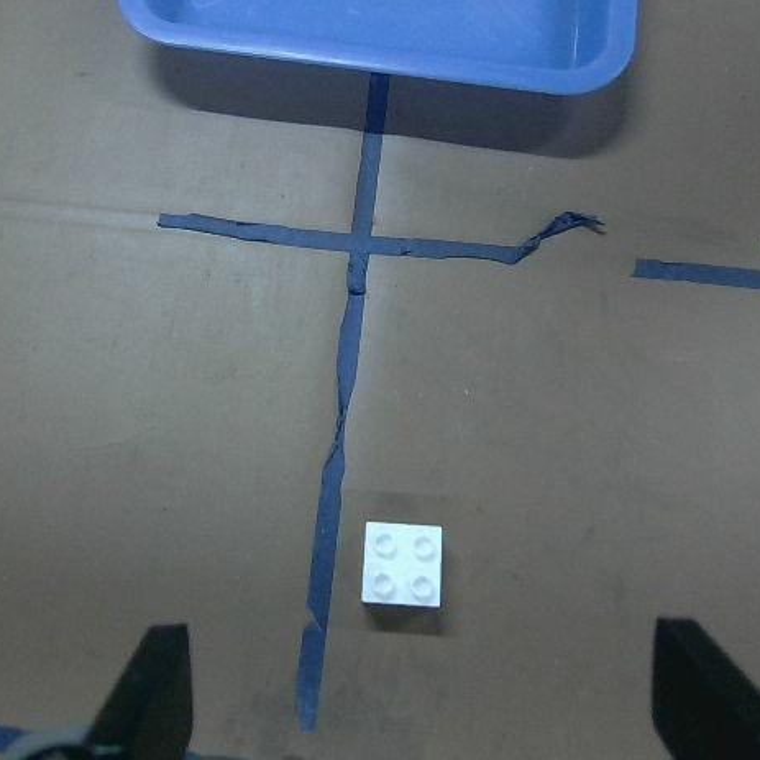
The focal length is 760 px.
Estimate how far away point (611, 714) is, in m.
0.309
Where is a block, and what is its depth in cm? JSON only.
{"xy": [402, 553], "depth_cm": 30.9}
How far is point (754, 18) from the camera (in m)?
0.418
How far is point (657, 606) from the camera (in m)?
0.322
